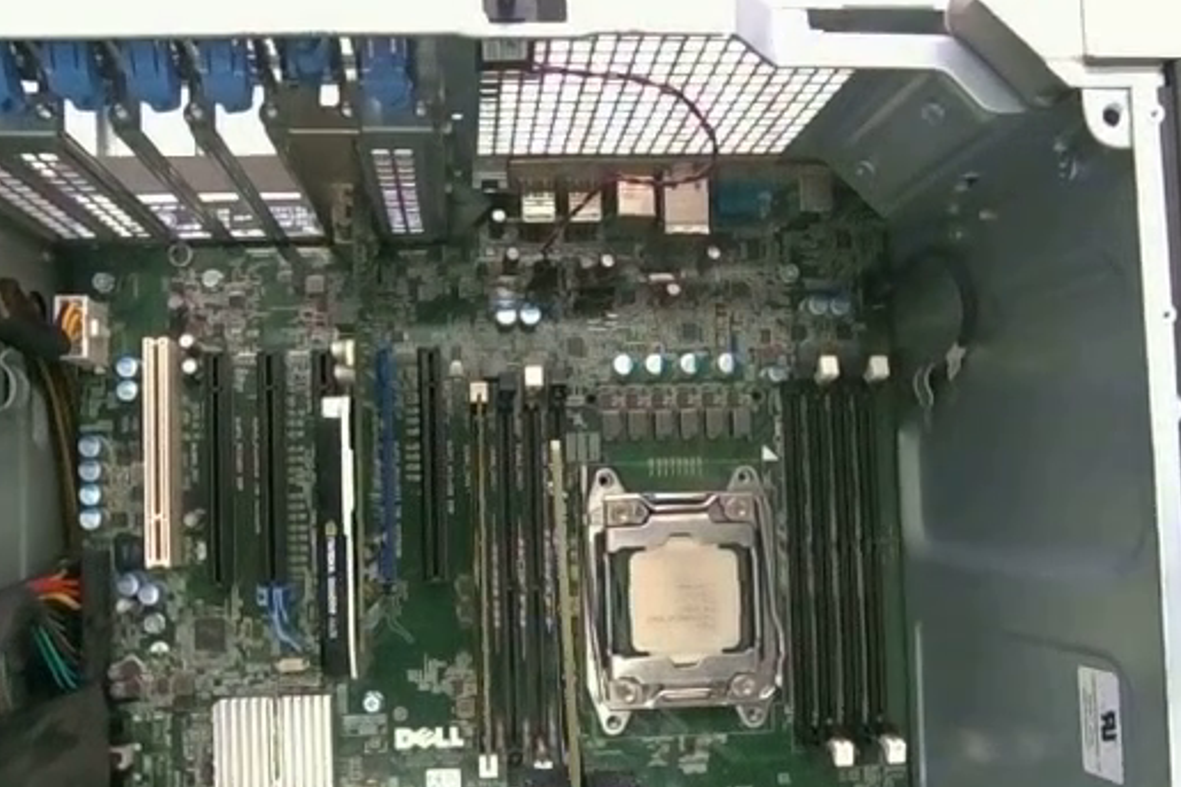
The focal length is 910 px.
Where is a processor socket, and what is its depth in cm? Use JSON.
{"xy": [679, 570], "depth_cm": 35.3}
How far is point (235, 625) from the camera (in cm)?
34.9
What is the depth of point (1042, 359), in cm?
27.8
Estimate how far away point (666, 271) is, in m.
0.365
